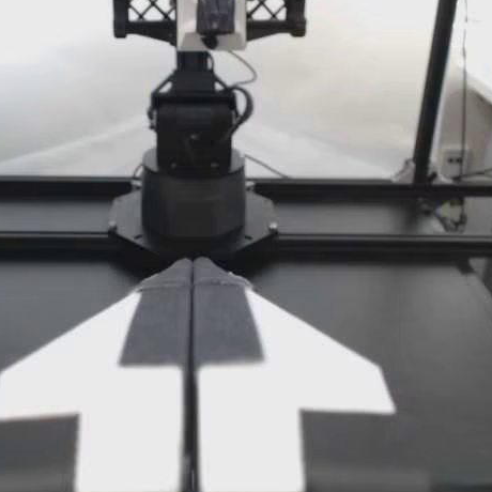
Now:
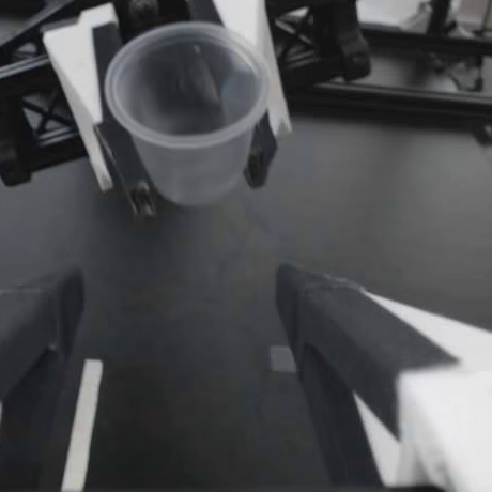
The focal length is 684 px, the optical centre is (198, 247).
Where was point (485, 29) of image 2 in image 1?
[461, 175]
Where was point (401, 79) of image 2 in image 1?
[395, 223]
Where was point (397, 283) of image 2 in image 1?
[401, 391]
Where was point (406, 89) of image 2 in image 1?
[398, 234]
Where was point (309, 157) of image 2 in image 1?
[327, 296]
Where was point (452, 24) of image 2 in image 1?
[433, 174]
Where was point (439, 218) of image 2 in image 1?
[431, 337]
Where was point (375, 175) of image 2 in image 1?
[380, 307]
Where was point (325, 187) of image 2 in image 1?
[341, 319]
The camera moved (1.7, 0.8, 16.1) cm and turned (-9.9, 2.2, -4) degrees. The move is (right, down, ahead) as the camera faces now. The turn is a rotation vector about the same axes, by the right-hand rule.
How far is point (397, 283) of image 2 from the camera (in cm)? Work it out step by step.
In image 1: (401, 391)
Lens distortion: small
Without the rotation = (401, 391) rotated by (9.9, -2.2, 4) degrees = (362, 282)
Parallax in x = 362 − 397 = -35 px
Pixels from centre = 362 − 198 = 164 px
Depth = (focal length × move right − pixels from centre × move ahead) ÷ parallax = (684 × 1.7 − 164 × 16.1) ÷ (-35) = (1162.8 − 2640.4) ÷ (-35) = -1477.6 ÷ (-35) = 42.2 cm
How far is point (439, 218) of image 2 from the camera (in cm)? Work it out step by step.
In image 1: (431, 337)
Lens distortion: small
Without the rotation = (431, 337) rotated by (9.9, -2.2, 4) degrees = (397, 233)
Parallax in x = 397 − 439 = -42 px
Pixels from centre = 397 − 198 = 199 px
Depth = (focal length × move right − pixels from centre × move ahead) ÷ parallax = (684 × 1.7 − 199 × 16.1) ÷ (-42) = (1162.8 − 3203.9) ÷ (-42) = -2041.1 ÷ (-42) = 48.6 cm
